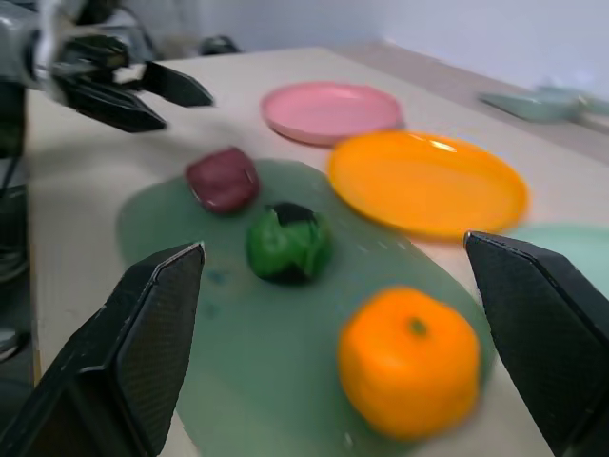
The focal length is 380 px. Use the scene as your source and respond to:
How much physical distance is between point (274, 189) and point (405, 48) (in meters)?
0.701

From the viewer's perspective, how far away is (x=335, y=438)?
0.631ft

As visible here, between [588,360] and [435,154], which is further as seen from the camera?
[435,154]

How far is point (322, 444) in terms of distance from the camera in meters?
0.190

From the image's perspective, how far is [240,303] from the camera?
0.858 ft

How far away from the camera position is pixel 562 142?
0.499m

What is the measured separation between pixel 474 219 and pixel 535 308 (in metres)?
0.292

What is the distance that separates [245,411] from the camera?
20.3cm

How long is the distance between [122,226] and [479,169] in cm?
36.3

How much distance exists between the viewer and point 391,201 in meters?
0.363

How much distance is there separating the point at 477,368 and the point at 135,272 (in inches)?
6.48

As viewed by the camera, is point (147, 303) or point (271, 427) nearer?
point (147, 303)

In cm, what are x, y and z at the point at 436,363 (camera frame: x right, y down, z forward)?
(6.1, 6.1, 16.9)

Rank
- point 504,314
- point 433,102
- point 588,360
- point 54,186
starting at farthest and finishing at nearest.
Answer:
point 433,102, point 54,186, point 504,314, point 588,360

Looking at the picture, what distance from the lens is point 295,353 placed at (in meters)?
0.232

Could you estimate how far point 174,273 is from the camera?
0.079 meters

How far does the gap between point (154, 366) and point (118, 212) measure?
1.013ft

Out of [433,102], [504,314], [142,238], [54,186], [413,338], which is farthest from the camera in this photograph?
[433,102]

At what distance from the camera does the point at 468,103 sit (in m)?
0.612

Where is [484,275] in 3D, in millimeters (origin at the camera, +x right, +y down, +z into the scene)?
(44, 12, 91)

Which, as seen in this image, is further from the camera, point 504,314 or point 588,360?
point 504,314

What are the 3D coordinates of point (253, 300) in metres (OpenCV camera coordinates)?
(-0.033, 0.051, 0.264)

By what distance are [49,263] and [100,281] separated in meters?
0.051
